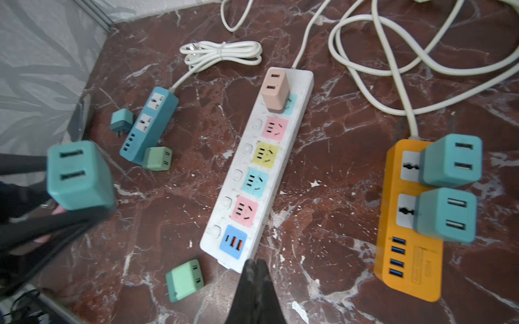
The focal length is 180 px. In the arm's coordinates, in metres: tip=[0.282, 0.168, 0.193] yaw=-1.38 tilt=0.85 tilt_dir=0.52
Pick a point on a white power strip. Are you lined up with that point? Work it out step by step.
White power strip: at (242, 208)
Where the gripper would land, going straight down: (295, 242)
Gap right in the picture ≈ -0.070 m
Gap up in the picture ≈ 0.044 m
Picture right, in the arm's axes = (cos(yaw), sin(yaw)) = (cos(-1.38), sin(-1.38)) = (0.190, -0.982)
Picture up, in the arm's axes = (-sin(yaw), cos(yaw)) = (0.982, 0.190)
Move = gap right × picture right + gap up × picture up = -0.070 × (0.190, -0.982) + 0.044 × (0.982, 0.190) = (0.030, 0.077) m
Target = tip + move = (0.282, 0.168) + (0.030, 0.077) = (0.312, 0.245) m
Distance to move = √(0.030² + 0.077²) = 0.083 m
Lined up (within 0.02 m)? 0.083 ≥ 0.02, so no
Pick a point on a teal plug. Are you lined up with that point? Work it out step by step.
Teal plug: at (446, 206)
Where the gripper would land, going straight down: (295, 242)
Gap right in the picture ≈ 0.141 m
Gap up in the picture ≈ 0.035 m
Picture right, in the arm's axes = (cos(yaw), sin(yaw)) = (cos(-1.38), sin(-1.38)) = (0.190, -0.982)
Picture up, in the arm's axes = (-sin(yaw), cos(yaw)) = (0.982, 0.190)
Move = gap right × picture right + gap up × picture up = 0.141 × (0.190, -0.982) + 0.035 × (0.982, 0.190) = (0.061, -0.132) m
Target = tip + move = (0.282, 0.168) + (0.061, -0.132) = (0.343, 0.036) m
Distance to move = √(0.061² + (-0.132)²) = 0.145 m
Lined up (within 0.02 m)? 0.145 ≥ 0.02, so no
